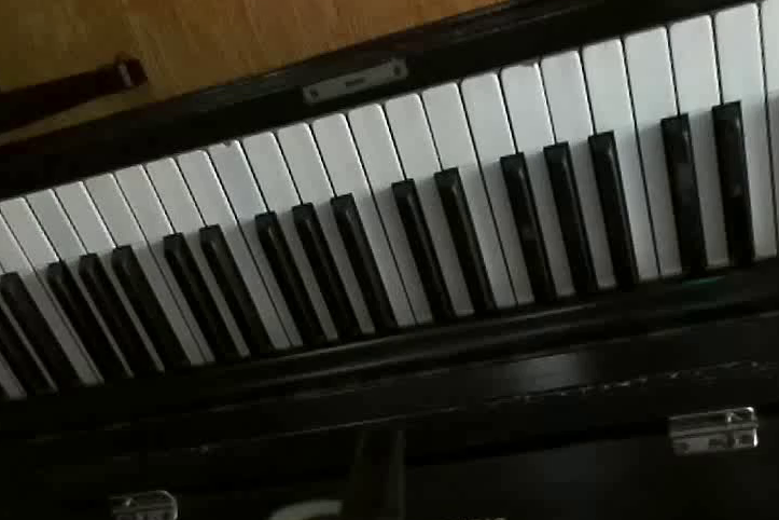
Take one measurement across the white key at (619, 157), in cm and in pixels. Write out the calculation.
Physical size ≈ 13.8 cm
Edges: (600, 42), (639, 274)
Size in pixels = √((639 - 600)² + (274 - 42)²) = 235 px
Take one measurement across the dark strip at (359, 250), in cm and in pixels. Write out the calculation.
Physical size ≈ 9.7 cm
Edges: (339, 195), (388, 331)
Size in pixels = √((388 - 339)² + (331 - 195)²) = 145 px
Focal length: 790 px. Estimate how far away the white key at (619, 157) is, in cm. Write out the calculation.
Depth = focal length · physical size / size in pixels = 790 · 13.8 / 235 = 46.4 cm
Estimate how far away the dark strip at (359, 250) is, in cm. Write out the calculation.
Depth = focal length · physical size / size in pixels = 790 · 9.7 / 145 = 52.8 cm
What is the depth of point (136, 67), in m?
1.204
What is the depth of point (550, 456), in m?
0.447
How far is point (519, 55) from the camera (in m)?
0.456
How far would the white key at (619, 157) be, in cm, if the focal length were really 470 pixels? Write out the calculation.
Depth = focal length · physical size / size in pixels = 470 · 13.8 / 235 = 27.6 cm
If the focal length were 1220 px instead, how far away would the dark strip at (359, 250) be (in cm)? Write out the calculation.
Depth = focal length · physical size / size in pixels = 1220 · 9.7 / 145 = 81.6 cm
